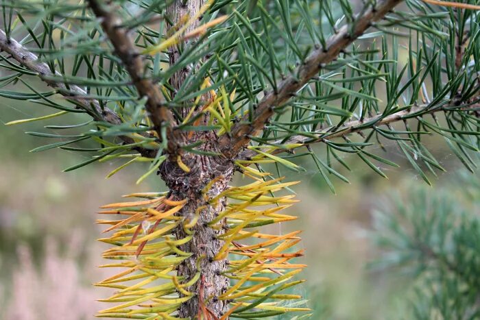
The straight-line distance between the main trunk stem at 201,228 and the yellow pine needle at 259,286 is 4.0 centimeters.
Seen from the camera, the yellow pine needle at 259,286 lies at a depth of 36.4 centimeters.
Along the camera's viewing axis, the main trunk stem at 201,228 is 37.5 centimeters out.
The estimated distance from point 459,101 to point 149,101 is 17.1 centimeters.
The depth at point 218,189 is 37.9 centimeters.
Point 149,101 appears at a camera distance of 31.9 centimeters.
The actual distance between point 218,189 and point 209,220 is close to 1.7 centimeters.
Point 209,220 has a depth from the camera of 37.6 centimeters.
